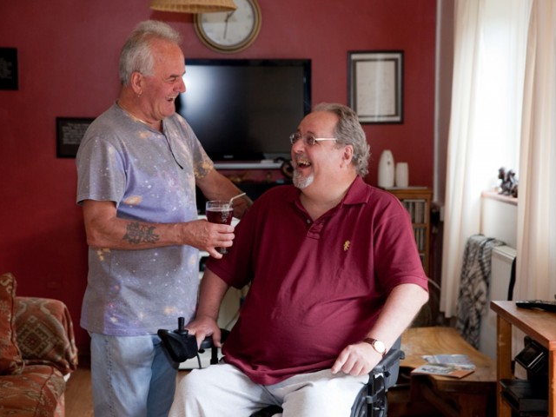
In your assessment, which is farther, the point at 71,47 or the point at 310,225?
the point at 71,47

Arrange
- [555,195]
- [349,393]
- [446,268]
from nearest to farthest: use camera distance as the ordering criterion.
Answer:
[349,393] < [555,195] < [446,268]

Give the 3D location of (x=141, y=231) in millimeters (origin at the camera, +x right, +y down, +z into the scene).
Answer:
(-380, 64, 2117)

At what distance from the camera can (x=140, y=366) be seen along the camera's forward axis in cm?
221

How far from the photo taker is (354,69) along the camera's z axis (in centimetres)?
498

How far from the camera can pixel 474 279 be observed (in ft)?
12.6

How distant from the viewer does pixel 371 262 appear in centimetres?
228

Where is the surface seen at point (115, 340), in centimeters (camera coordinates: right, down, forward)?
(-47, 38, 219)

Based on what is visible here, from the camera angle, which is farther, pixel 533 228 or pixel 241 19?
pixel 241 19

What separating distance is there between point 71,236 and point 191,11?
2080 mm

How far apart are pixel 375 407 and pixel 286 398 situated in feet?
0.82

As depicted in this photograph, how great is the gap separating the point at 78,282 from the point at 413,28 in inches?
109

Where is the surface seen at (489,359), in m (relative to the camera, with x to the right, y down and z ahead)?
(0.98, 0.70, 3.51)

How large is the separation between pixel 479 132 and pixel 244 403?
2397 millimetres

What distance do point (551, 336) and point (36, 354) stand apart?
6.61ft

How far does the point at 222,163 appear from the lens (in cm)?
494

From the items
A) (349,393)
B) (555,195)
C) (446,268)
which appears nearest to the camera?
(349,393)

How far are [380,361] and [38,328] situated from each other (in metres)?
1.65

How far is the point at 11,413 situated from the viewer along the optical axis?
253cm

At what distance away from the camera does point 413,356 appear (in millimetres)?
3656

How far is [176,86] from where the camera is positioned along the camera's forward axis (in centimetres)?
225

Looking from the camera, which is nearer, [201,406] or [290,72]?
[201,406]

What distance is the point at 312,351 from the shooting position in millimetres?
2228
